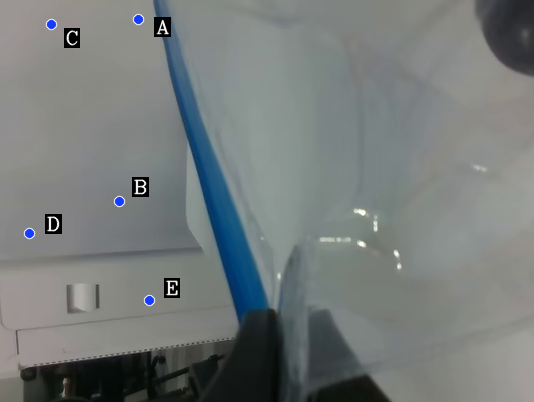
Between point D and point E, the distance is 72 centimeters.
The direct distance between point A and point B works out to 28 centimeters.
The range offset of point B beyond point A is 15 centimeters.
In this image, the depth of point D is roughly 89 centimeters.
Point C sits 72 centimeters from the camera.
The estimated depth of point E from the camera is 157 centimeters.
